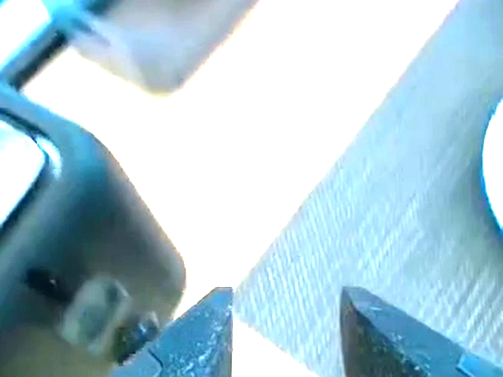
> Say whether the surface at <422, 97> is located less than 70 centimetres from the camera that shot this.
yes
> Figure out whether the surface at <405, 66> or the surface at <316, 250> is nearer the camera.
the surface at <316, 250>
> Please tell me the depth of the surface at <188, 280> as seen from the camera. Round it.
about 35 centimetres
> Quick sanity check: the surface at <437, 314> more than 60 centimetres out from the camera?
no
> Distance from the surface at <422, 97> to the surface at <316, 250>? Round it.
about 16 centimetres
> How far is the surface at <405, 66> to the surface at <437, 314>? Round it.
about 21 centimetres
